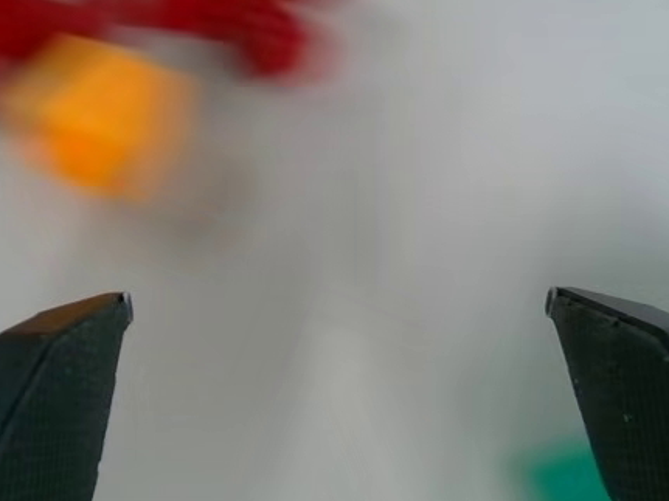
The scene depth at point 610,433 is 9 centimeters.
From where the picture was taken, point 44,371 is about 7 centimeters away.
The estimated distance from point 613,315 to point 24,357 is 8 centimeters.
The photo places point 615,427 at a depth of 8 centimeters.
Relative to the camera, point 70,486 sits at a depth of 8 centimeters.
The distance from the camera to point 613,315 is 9 centimeters.
